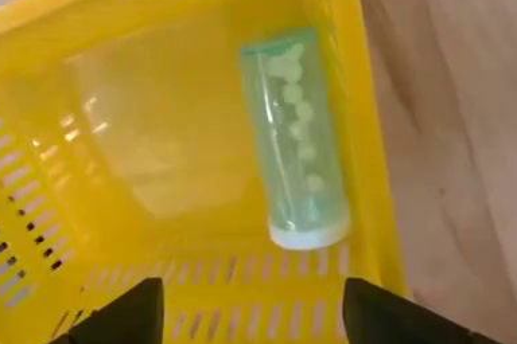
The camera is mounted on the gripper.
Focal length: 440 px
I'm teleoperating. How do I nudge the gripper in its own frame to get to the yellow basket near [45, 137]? 8.0 cm to the left, 2.7 cm up and 8.1 cm forward
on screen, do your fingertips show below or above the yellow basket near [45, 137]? below
